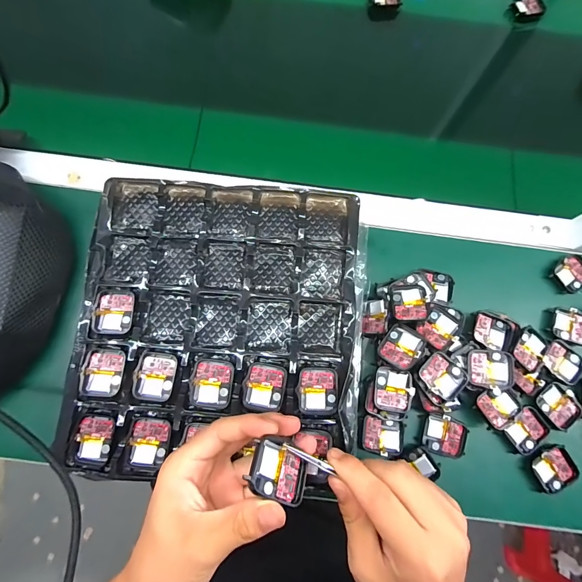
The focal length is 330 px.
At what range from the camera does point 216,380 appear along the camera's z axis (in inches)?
11.82

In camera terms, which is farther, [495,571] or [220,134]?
[495,571]

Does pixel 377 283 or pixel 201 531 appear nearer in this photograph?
pixel 201 531

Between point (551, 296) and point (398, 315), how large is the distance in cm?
19.1

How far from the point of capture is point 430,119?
0.812 meters

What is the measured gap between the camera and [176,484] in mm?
221

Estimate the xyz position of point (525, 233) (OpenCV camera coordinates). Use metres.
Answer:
(0.282, -0.069, 0.397)

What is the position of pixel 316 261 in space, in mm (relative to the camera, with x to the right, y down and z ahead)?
(25, -29, 330)

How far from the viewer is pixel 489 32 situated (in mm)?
595

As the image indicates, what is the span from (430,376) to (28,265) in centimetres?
41.5

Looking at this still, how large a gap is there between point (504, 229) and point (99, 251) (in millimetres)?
454

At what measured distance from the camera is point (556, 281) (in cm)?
38.1

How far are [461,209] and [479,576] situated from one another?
1.121 metres

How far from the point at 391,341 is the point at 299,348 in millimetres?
98

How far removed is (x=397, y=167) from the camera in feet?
2.995

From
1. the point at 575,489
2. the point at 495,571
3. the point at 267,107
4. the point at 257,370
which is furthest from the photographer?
the point at 495,571

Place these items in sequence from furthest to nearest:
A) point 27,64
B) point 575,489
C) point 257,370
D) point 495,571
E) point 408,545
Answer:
point 495,571, point 27,64, point 575,489, point 257,370, point 408,545

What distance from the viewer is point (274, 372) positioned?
307mm

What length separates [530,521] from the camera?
1.123 ft

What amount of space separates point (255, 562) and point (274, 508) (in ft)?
0.566

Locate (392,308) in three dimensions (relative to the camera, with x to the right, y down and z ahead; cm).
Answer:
(10.6, 1.8, 34.5)

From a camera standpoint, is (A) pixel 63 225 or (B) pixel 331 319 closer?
(B) pixel 331 319

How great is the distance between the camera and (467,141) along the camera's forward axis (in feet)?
2.713
